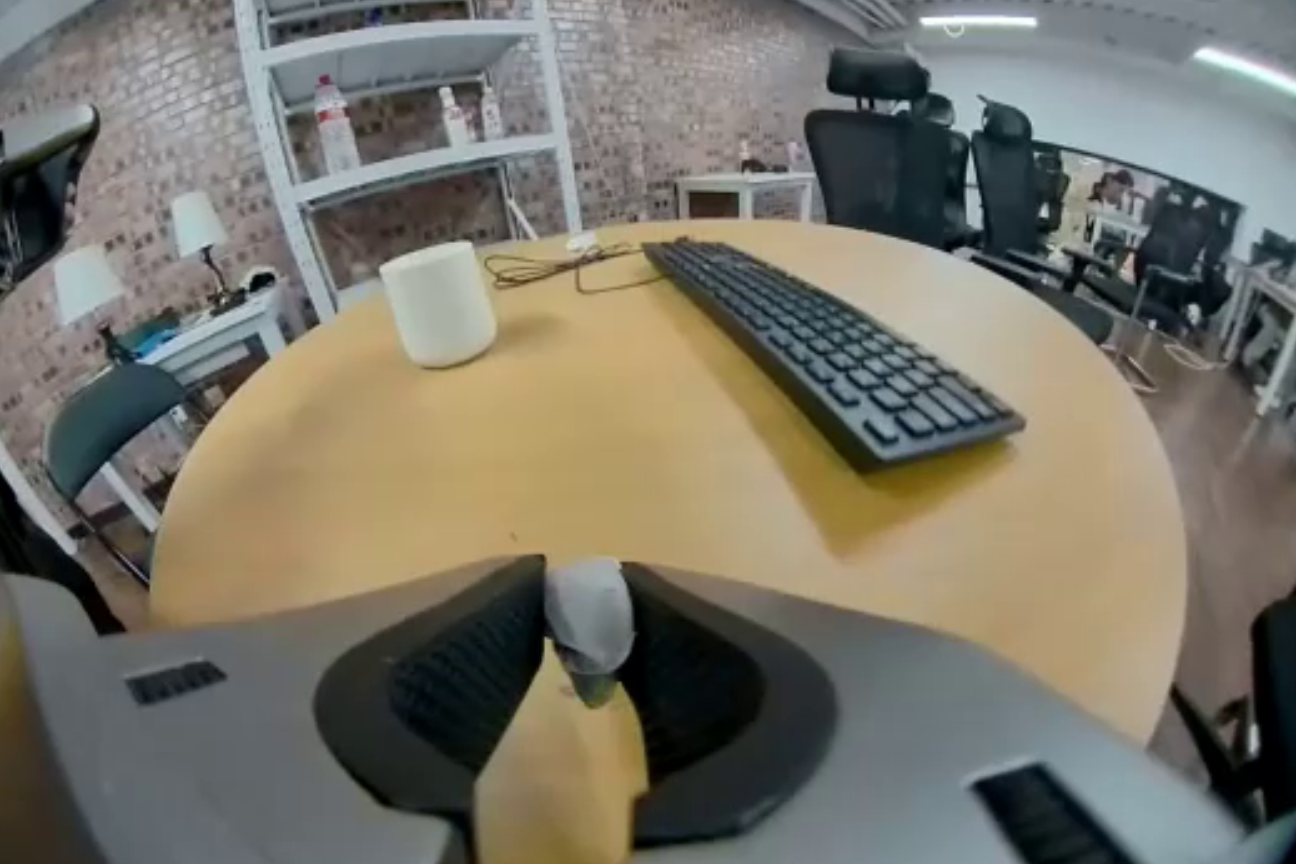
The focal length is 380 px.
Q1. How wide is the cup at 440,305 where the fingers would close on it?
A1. I'd estimate 0.081 m.

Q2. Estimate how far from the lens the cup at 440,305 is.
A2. The depth is 0.283 m.

